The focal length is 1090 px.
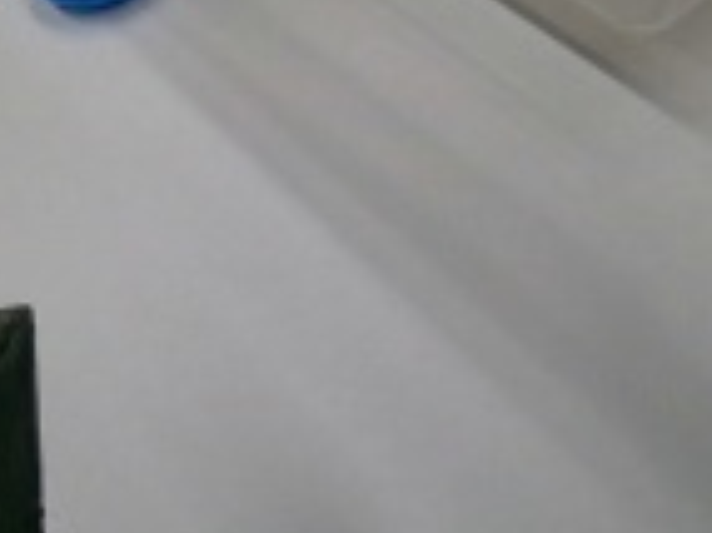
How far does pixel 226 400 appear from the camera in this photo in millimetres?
181

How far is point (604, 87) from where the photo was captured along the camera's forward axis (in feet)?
0.70

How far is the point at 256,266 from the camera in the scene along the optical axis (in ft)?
0.65

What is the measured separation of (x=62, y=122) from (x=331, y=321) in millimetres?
76

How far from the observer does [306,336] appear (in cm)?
18.7

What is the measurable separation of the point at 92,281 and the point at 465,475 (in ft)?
0.25

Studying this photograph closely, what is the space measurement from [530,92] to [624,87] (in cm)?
1.8

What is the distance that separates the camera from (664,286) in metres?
0.19

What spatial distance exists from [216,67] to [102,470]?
0.09 meters

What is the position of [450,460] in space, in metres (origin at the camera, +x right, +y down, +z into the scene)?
(0.015, 0.031, 0.172)

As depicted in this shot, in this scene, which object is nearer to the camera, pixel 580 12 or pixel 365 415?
pixel 365 415

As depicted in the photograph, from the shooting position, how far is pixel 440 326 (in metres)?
0.19

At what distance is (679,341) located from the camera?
0.18 metres

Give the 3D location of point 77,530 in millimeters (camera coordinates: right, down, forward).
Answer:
(-45, 42, 170)

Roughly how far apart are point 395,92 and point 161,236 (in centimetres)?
5.5

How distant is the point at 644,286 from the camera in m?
0.19

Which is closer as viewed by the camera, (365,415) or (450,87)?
(365,415)

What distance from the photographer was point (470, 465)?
0.562ft

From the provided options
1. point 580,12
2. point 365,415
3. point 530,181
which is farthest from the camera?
point 580,12

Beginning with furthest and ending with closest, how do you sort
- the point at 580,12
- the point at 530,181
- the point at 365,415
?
1. the point at 580,12
2. the point at 530,181
3. the point at 365,415

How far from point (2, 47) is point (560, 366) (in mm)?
140

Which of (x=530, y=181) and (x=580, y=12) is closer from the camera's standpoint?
(x=530, y=181)

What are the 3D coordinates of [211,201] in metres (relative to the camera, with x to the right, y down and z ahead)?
(-0.028, -0.012, 0.206)
